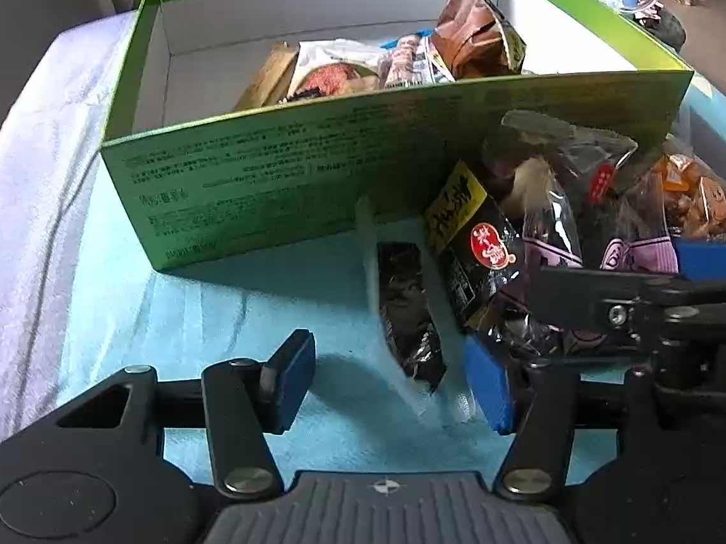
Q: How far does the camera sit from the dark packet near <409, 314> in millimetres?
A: Approximately 165 mm
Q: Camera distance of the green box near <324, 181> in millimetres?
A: Approximately 179 mm
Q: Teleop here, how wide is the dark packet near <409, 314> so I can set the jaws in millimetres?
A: Approximately 17 mm
